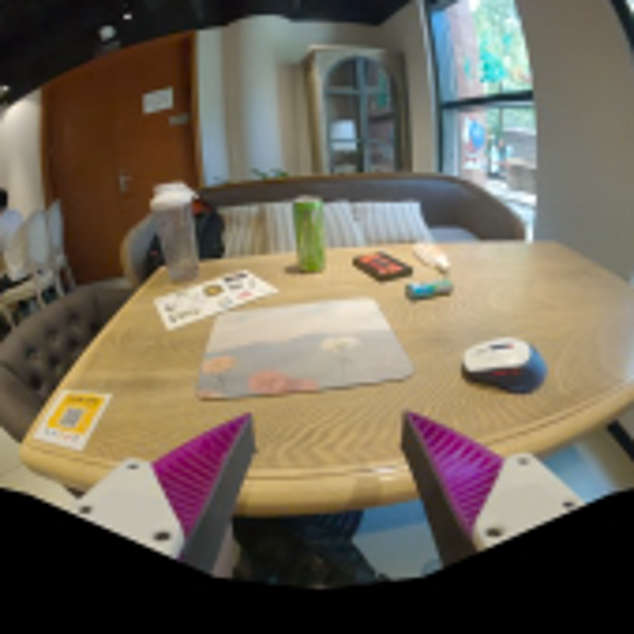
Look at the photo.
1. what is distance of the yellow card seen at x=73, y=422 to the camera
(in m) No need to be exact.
0.31 metres.
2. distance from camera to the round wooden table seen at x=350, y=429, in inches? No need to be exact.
12 inches.
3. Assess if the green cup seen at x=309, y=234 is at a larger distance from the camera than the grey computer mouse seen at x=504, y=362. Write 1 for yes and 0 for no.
1
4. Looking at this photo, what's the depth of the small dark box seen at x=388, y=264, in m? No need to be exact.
0.64 metres.
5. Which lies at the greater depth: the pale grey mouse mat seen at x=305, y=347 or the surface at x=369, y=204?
The surface at x=369, y=204.
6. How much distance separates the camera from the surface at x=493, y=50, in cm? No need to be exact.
133 centimetres.
